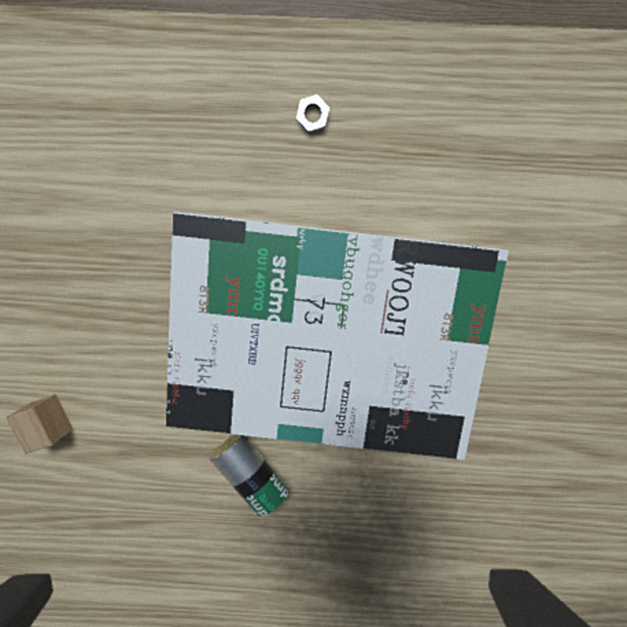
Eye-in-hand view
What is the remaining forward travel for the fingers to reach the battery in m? Approximately 0.270 m.
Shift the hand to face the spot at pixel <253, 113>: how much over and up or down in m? 0.036 m left / 0.142 m up.
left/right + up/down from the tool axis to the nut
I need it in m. 0.001 m right / 0.144 m up.
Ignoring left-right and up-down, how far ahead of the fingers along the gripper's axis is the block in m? Approximately 0.269 m.
